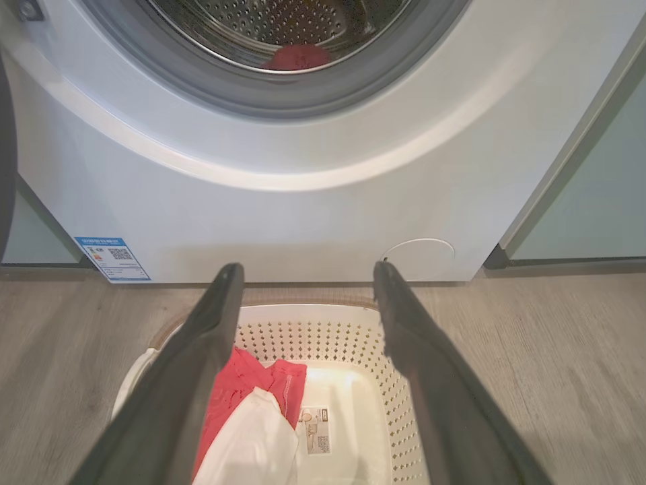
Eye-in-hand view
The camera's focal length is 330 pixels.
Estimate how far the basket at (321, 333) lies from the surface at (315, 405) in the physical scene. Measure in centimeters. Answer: ~10.0 cm
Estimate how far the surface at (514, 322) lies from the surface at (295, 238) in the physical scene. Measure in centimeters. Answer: ~38.4 cm
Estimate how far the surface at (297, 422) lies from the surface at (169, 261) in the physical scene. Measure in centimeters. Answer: ~28.7 cm
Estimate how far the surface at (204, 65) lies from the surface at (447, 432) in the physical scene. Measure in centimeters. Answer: ~33.5 cm
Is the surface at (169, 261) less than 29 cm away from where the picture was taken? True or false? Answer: false
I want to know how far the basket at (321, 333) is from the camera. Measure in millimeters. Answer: ~433 mm
